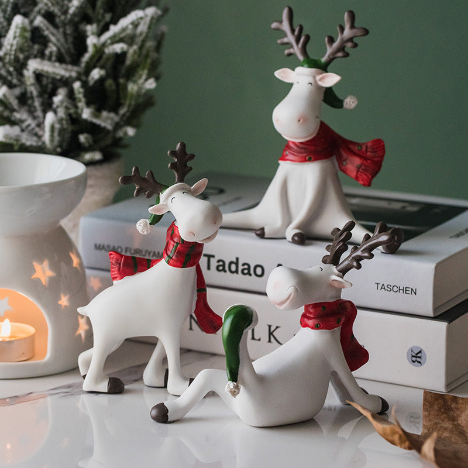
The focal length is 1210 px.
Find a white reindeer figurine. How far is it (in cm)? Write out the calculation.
Pixel: (155, 284)
Endpoints: (120, 391), (192, 154)
Size in the image = sqrt((192 - 120)^2 + (391 - 154)^2) = 248 px
Actual size: about 14.8 cm
Distance from the camera = focal length * actual size / size in the image = 1210 * 14.8 / 248 = 72.2 cm
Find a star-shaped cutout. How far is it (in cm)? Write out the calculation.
Pixel: (82, 327)
Endpoints: (82, 316), (83, 342)
Size in the image = sqrt((83 - 82)^2 + (342 - 316)^2) = 26 px
Actual size: about 1.6 cm
Distance from the camera = focal length * actual size / size in the image = 1210 * 1.6 / 26 = 74.5 cm
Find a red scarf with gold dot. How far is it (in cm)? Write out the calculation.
Pixel: (343, 151)
Endpoints: (286, 144), (381, 161)
Size in the image = sqrt((381 - 286)^2 + (161 - 144)^2) = 97 px
Actual size: about 6.2 cm
Distance from the camera = focal length * actual size / size in the image = 1210 * 6.2 / 97 = 77.3 cm
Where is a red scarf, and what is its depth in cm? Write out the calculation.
Pixel: (175, 260)
Endpoints: (111, 250), (221, 318)
Size in the image = sqrt((221 - 111)^2 + (318 - 250)^2) = 129 px
Actual size: about 7.8 cm
Distance from the camera = focal length * actual size / size in the image = 1210 * 7.8 / 129 = 73.2 cm
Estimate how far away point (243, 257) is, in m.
0.779
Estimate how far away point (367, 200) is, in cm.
90.8
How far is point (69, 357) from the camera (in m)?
0.766
